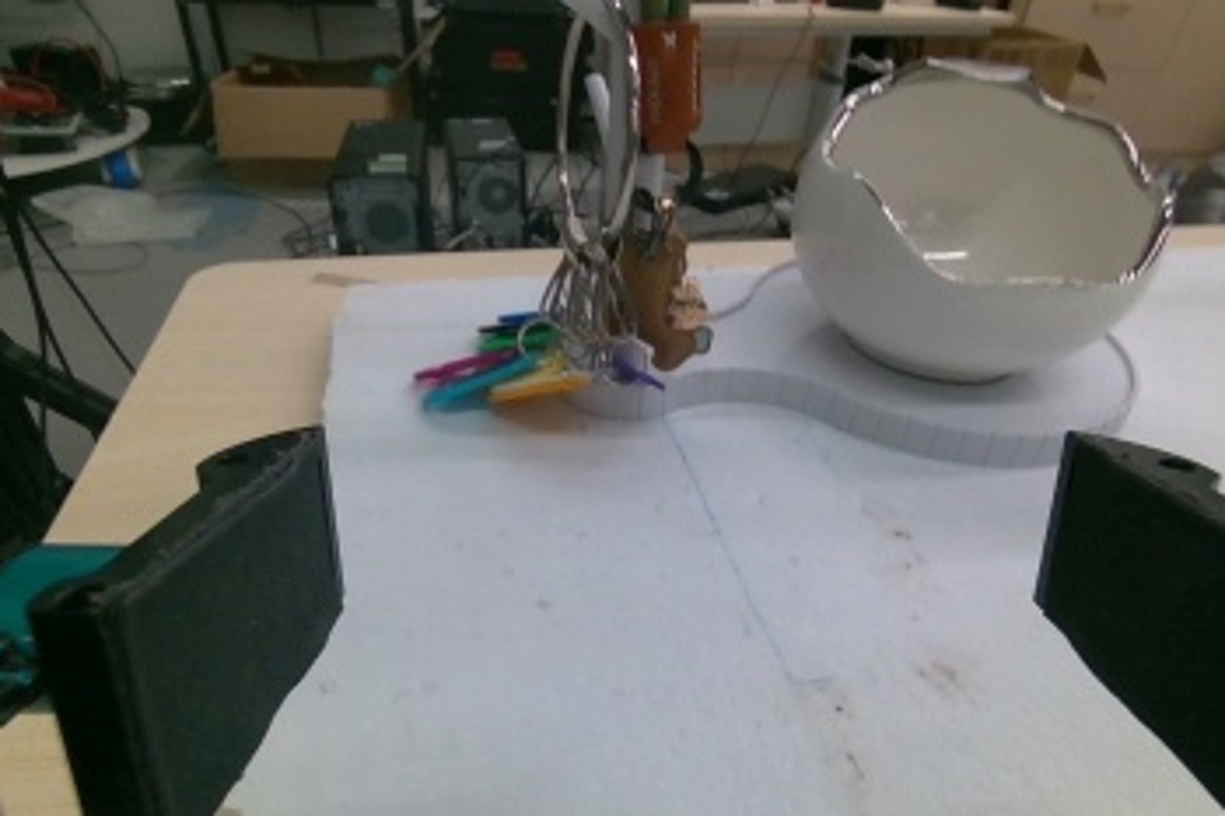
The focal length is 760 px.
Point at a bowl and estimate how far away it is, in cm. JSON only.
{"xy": [971, 246], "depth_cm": 34.5}
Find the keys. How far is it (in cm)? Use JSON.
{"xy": [561, 362], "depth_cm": 29.1}
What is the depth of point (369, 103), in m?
2.155
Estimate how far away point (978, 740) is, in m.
0.193
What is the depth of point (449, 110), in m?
2.525
